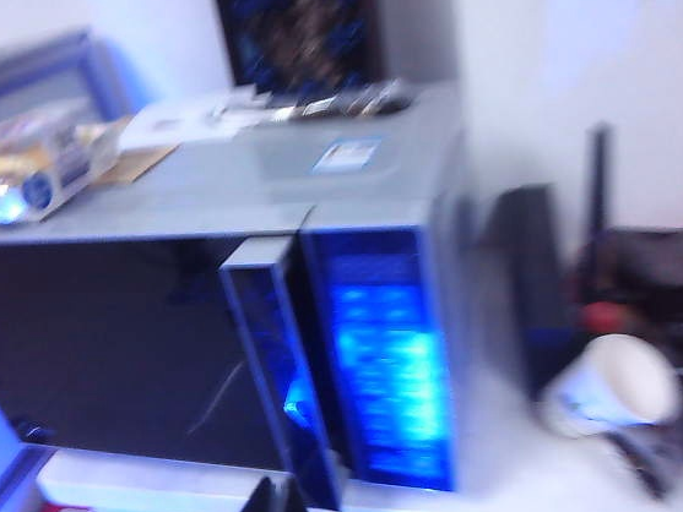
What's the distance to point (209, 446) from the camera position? From the viewpoint of this photo, point (209, 446) is 498 millimeters away.
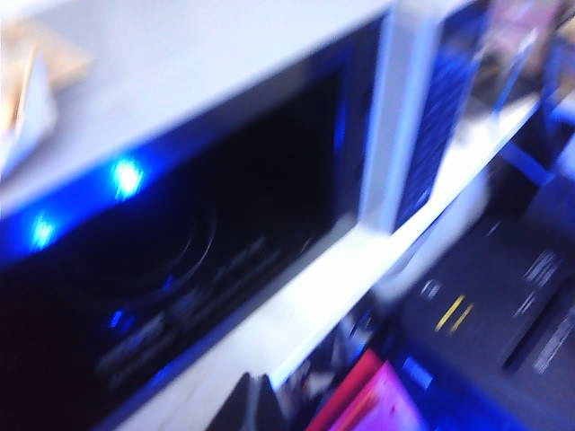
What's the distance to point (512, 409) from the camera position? From the viewpoint of this photo, point (512, 409) is 573 millimeters away.
